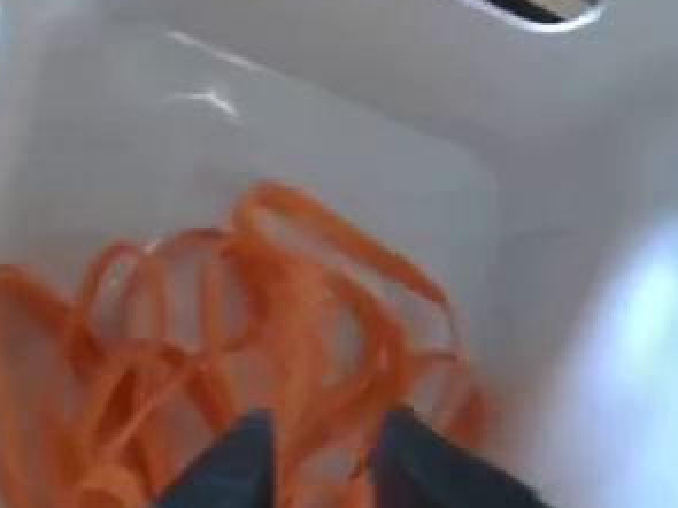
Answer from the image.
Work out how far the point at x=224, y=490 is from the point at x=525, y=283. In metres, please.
0.13 metres
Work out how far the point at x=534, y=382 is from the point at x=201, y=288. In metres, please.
0.08 metres
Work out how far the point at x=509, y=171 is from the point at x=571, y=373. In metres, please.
0.05 metres
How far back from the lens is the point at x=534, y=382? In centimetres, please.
18 centimetres
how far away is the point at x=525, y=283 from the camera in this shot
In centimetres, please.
19 centimetres
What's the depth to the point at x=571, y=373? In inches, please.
7 inches
